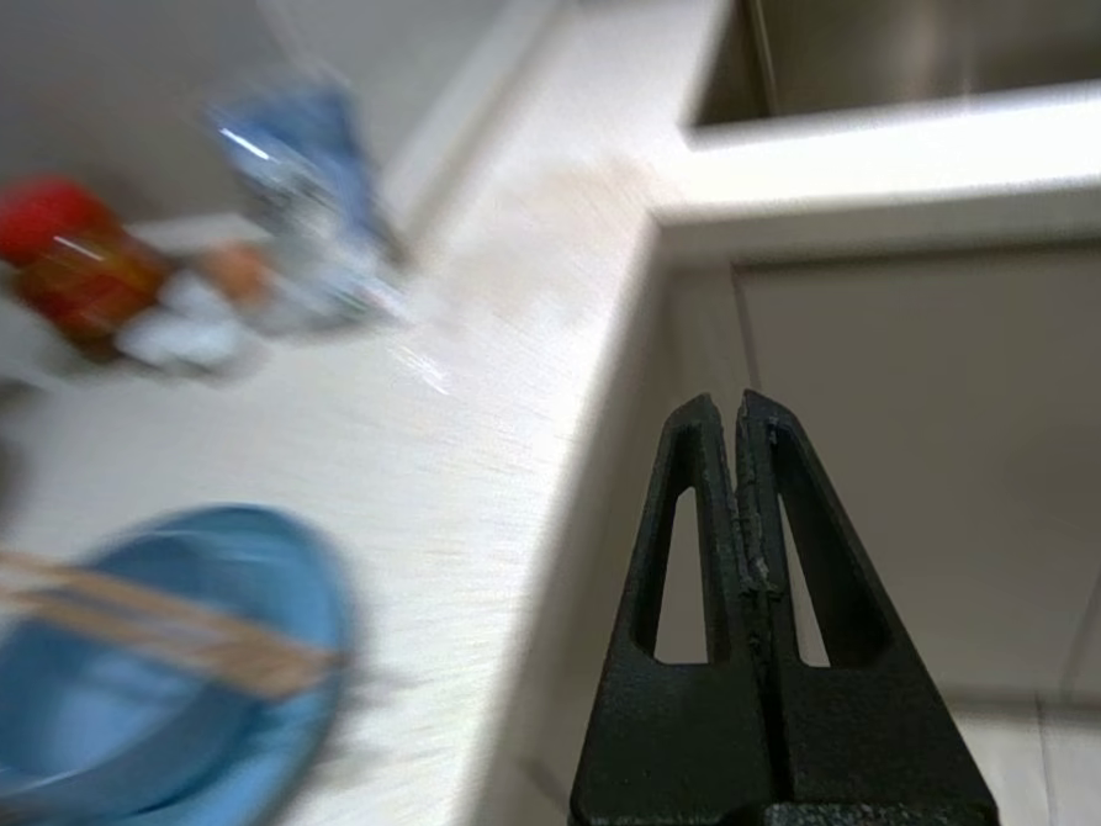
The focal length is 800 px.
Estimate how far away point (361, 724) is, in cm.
34.6
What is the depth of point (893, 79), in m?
0.89
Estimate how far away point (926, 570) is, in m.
0.84
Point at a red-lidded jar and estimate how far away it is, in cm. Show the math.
Pixel: (89, 273)
Opposite edges: (25, 302), (110, 212)
Size in pixels = sqrt((110 - 25)**2 + (302 - 212)**2) = 124 px
Physical size ~ 8.4 cm
Depth = focal length * physical size / size in pixels = 800 * 8.4 / 124 = 54.2 cm
